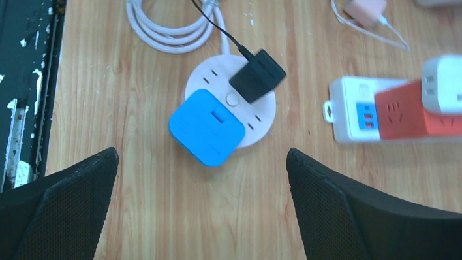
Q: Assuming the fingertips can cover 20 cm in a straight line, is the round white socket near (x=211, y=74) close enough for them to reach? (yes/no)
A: Yes
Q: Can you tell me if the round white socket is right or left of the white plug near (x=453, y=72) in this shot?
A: Left
